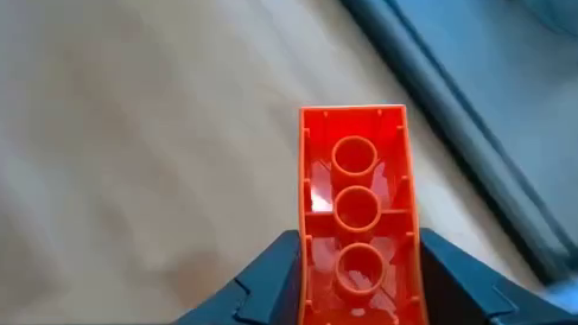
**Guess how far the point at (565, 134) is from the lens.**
143 centimetres

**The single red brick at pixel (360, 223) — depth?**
10 centimetres

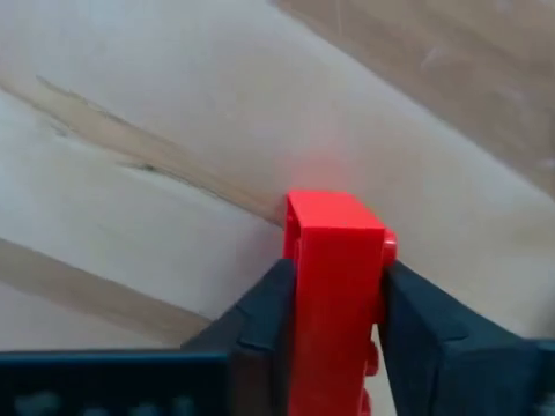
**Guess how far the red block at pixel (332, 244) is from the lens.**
8 centimetres

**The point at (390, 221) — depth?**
12 centimetres

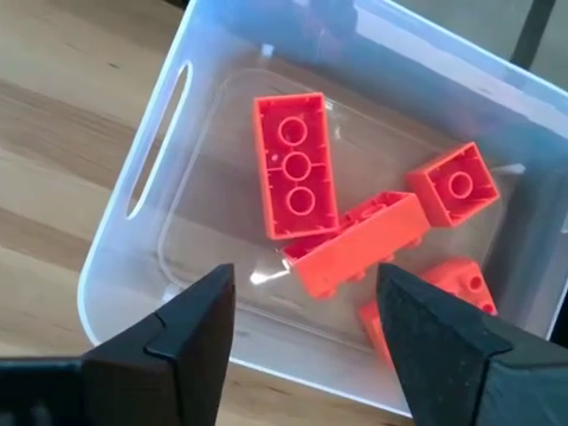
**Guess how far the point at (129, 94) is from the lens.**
19 centimetres

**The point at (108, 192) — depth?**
19 centimetres

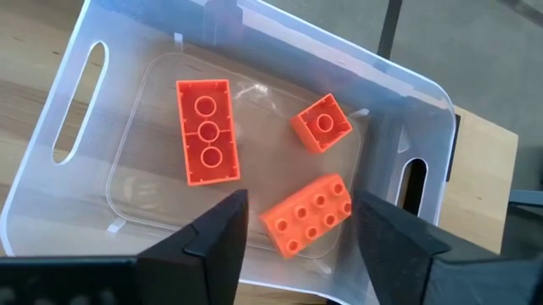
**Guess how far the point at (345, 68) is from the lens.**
18 centimetres

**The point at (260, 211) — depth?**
21 centimetres

